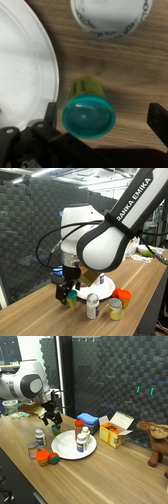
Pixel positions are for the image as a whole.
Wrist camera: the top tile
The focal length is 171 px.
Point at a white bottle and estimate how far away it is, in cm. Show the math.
Position in the image: (111, 18)
Edges: (75, 20), (144, 20)
Size in pixels = 144 − 75 = 69 px
True size ≈ 3.7 cm
Distance from the camera = focal length × true size ÷ size in pixels = 171 × 3.7 ÷ 69 = 9.2 cm
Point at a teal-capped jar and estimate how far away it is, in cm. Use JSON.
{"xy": [86, 108], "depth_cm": 16.2}
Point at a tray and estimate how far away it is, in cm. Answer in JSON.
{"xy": [13, 44], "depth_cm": 18.4}
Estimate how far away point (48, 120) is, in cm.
12.6
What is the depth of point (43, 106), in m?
0.20
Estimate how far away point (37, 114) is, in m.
0.21
